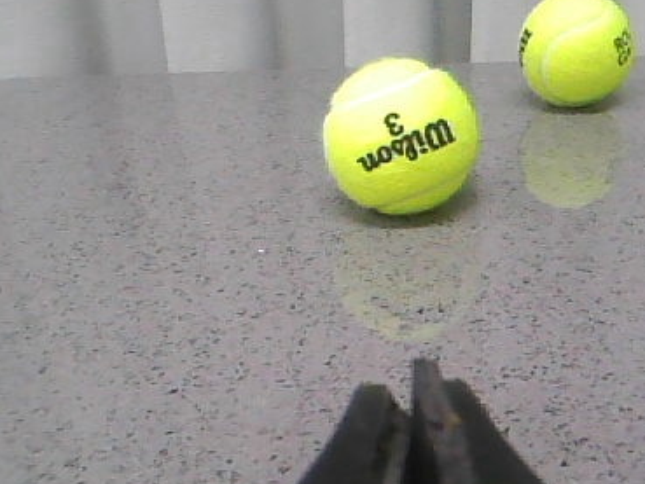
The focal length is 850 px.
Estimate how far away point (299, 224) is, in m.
0.393
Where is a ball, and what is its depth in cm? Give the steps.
Location: (399, 124)
Edges: (401, 58), (401, 214)
Apparent size = 214 - 58 = 156 px
True size ~ 6.8 cm
Distance = focal length * true size / apparent size = 850 * 6.8 / 156 = 37.1 cm
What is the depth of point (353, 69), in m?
0.658
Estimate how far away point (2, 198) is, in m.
0.452
